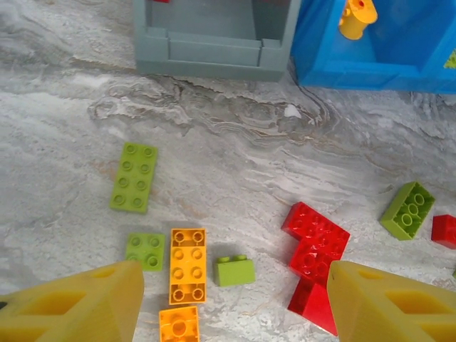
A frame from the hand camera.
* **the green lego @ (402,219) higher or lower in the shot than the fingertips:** higher
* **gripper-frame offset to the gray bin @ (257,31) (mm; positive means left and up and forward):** [-27, 79, 319]
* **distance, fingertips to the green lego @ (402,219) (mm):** 295
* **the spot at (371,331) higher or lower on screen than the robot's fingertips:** lower
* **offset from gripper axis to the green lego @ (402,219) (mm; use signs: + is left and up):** [-191, -113]
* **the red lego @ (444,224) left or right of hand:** right
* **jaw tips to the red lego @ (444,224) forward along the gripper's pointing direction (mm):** 198
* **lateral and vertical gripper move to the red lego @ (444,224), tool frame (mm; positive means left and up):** [-245, -124]
